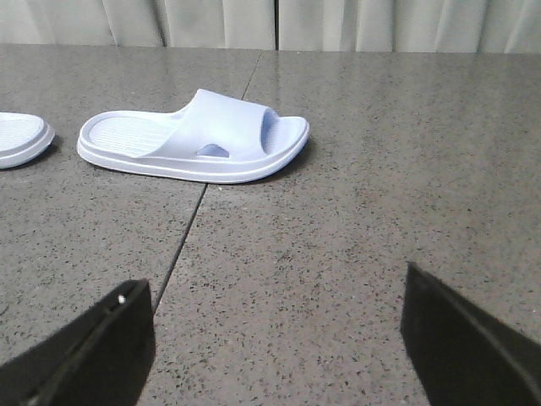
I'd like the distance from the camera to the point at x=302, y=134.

Roughly 41.3 cm.

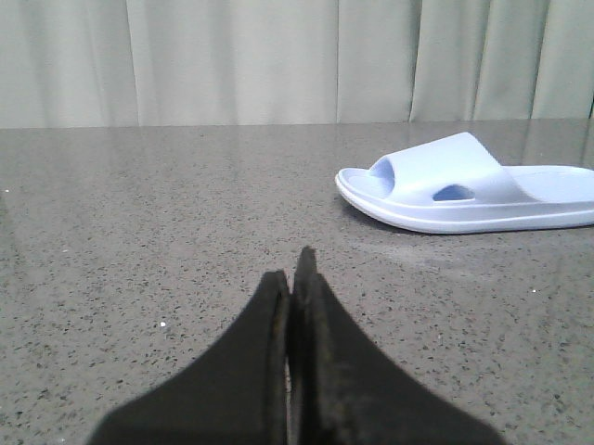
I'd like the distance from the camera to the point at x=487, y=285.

Roughly 29.3 cm.

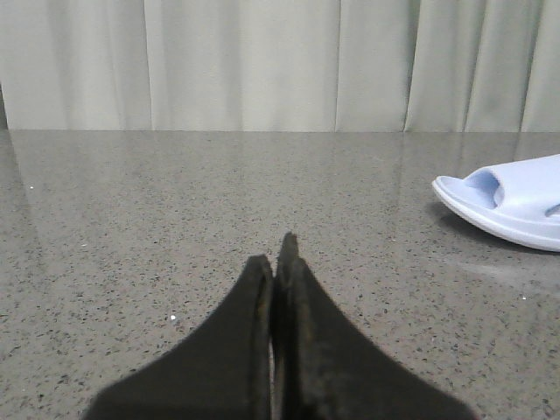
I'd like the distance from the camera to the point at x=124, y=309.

Roughly 27.3 cm.

